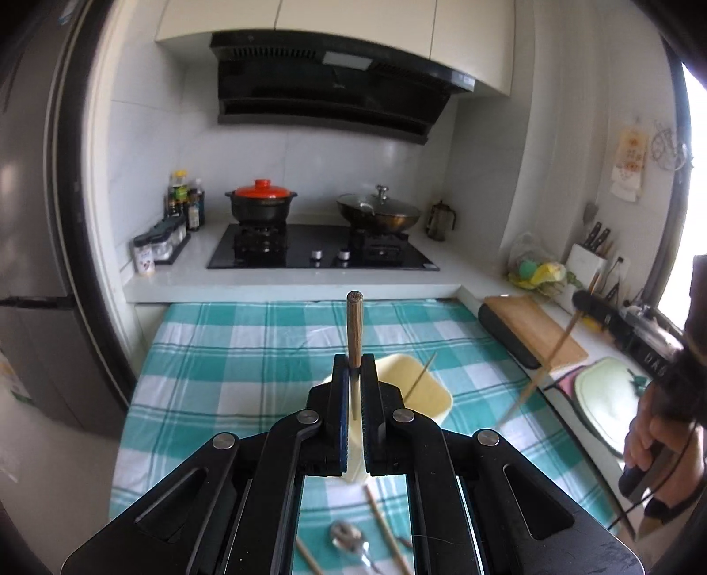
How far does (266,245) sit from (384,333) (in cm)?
48.7

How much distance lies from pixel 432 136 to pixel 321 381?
1206 mm

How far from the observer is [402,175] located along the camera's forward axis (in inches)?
47.39

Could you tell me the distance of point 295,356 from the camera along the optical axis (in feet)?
1.829

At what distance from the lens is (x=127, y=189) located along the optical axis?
534 mm

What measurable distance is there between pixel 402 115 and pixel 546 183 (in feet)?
2.143

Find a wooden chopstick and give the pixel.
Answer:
(354, 327)

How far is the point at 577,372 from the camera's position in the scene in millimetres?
487

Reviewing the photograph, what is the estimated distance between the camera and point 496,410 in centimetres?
47.8

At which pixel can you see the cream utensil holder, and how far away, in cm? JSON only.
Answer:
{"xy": [424, 389], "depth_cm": 38.8}

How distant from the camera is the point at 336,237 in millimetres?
1056

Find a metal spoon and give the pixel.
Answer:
(347, 533)

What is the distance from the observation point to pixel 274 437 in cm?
6.7

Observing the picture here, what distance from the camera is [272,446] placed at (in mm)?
64

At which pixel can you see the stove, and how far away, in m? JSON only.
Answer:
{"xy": [323, 252], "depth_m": 0.909}

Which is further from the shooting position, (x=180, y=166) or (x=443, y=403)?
(x=180, y=166)

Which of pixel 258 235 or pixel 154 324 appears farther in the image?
pixel 258 235

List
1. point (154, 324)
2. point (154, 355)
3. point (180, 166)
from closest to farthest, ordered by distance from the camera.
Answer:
1. point (154, 355)
2. point (154, 324)
3. point (180, 166)

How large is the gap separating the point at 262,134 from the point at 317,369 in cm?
97.0

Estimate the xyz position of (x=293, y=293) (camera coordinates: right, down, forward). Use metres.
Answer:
(-0.154, -0.001, 0.714)

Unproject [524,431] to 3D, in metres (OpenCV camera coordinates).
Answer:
(0.356, 0.285, 0.427)
